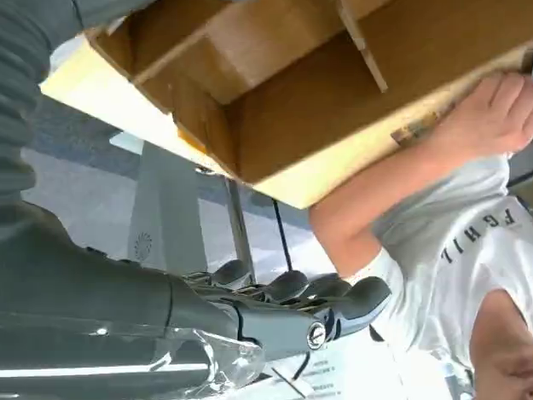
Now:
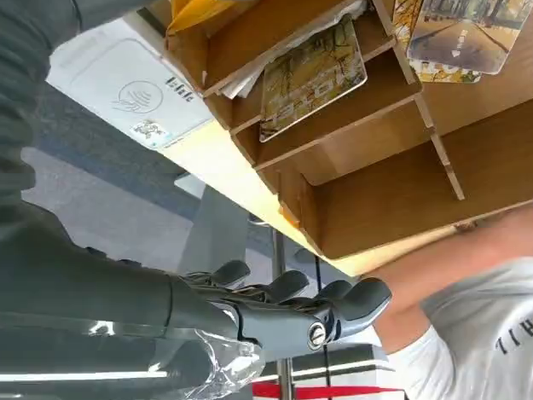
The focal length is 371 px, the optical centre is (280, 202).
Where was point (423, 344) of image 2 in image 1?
[376, 265]
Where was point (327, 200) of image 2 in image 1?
[240, 118]
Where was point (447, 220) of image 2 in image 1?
[372, 117]
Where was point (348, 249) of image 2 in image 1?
[268, 169]
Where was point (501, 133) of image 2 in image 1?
[423, 8]
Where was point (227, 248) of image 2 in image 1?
[178, 203]
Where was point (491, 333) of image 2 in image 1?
[437, 245]
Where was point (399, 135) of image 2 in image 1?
[307, 23]
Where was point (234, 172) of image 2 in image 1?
[144, 107]
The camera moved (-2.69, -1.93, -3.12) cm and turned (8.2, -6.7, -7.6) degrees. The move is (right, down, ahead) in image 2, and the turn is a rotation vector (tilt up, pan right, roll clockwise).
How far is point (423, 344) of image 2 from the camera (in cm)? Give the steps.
In image 1: (376, 265)
Lens distortion: small
Without the rotation = (376, 265) rotated by (-8.2, 6.7, 7.6) degrees = (415, 341)
Disparity in x = 415 - 423 = -8 px, too small to triangulate
Depth by eye ≈ 64.4 cm
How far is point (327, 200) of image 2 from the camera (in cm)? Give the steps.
In image 1: (240, 118)
Lens distortion: small
Without the rotation = (240, 118) rotated by (-8.2, 6.7, 7.6) degrees = (292, 171)
Disparity in x = 292 - 327 = -35 px
Pixels from centre = 292 - 280 = 12 px
Depth = (focal length · move right - pixels from centre · move ahead) / disparity = (371 · (-2.69) - 12 · (-3.12)) / (-35) = (-997.99 - (-37.44)) / (-35) = -960.55 / (-35) = 27.4 cm
